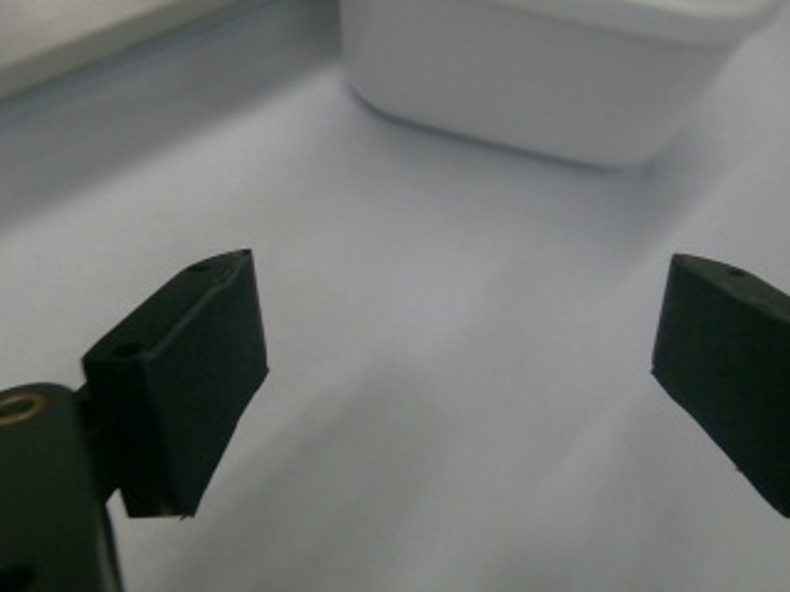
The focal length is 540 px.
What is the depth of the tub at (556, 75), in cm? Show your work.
Actual size: about 11.1 cm
Opposite edges: (349, 83), (709, 83)
Size in pixels = 709 - 349 = 360 px
Distance from the camera = focal length * actual size / size in pixels = 540 * 11.1 / 360 = 16.6 cm
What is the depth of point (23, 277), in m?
0.142
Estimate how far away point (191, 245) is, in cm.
15.3
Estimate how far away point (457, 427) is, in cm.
13.5
